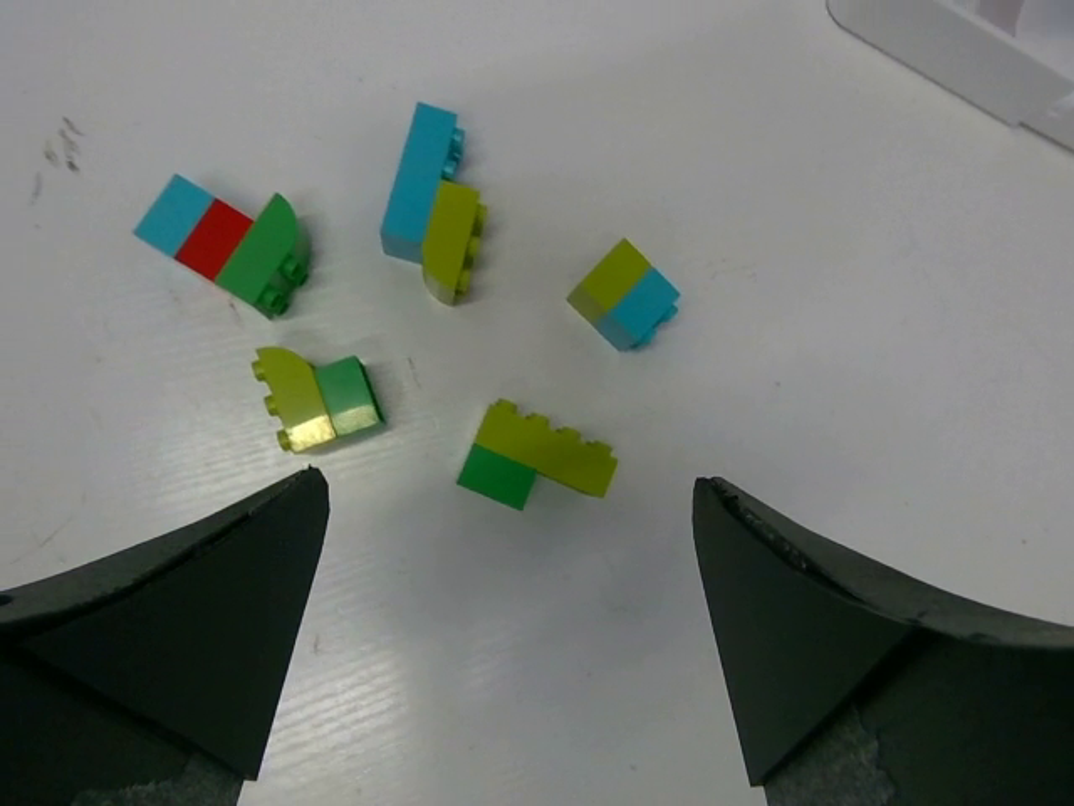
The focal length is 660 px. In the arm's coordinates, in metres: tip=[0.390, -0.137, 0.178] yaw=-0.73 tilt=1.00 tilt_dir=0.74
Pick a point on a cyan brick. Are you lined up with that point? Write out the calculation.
Cyan brick: pixel (433, 146)
Spot straight below the gripper: (474, 482)
Gap right in the image ≈ -0.022 m
Gap up in the image ≈ 0.148 m
Image right, in the arm's axes = (cos(yaw), sin(yaw)) = (cos(-0.73), sin(-0.73)) = (0.745, -0.667)
Image up, in the arm's axes = (-sin(yaw), cos(yaw)) = (0.667, 0.745)
Move = gap right · image right + gap up · image up = -0.022 · (0.745, -0.667) + 0.148 · (0.667, 0.745) = (0.082, 0.125) m
Target = tip + move = (0.390, -0.137) + (0.082, 0.125) = (0.472, -0.012) m
Distance to move = √(0.082² + 0.125²) = 0.149 m
Lined up (within 0.02 m)? 0.149 ≥ 0.02, so no
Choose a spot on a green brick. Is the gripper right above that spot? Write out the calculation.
Green brick: pixel (500, 479)
Spot straight below the gripper: (474, 482)
Gap right in the image ≈ 0.011 m
Gap up in the image ≈ 0.001 m
Image right, in the arm's axes = (cos(yaw), sin(yaw)) = (cos(-0.73), sin(-0.73)) = (0.745, -0.667)
Image up, in the arm's axes = (-sin(yaw), cos(yaw)) = (0.667, 0.745)
Move = gap right · image right + gap up · image up = 0.011 · (0.745, -0.667) + 0.001 · (0.667, 0.745) = (0.009, -0.007) m
Target = tip + move = (0.390, -0.137) + (0.009, -0.007) = (0.399, -0.144) m
Distance to move = √(0.009² + (-0.007)²) = 0.011 m
Lined up (within 0.02 m)? 0.011 < 0.02, so yes
